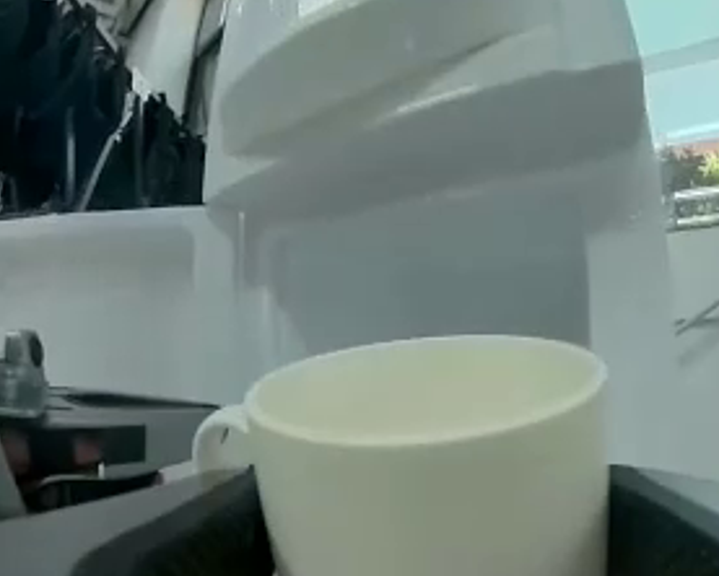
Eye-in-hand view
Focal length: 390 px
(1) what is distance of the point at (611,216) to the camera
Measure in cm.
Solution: 15.3 cm
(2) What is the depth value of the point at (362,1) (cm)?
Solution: 16.0 cm
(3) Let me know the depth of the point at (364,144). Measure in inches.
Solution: 7.8 in
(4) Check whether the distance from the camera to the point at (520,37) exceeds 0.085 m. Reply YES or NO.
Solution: YES
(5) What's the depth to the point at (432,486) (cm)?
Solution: 5.0 cm
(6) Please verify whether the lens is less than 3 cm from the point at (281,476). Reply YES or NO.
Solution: NO
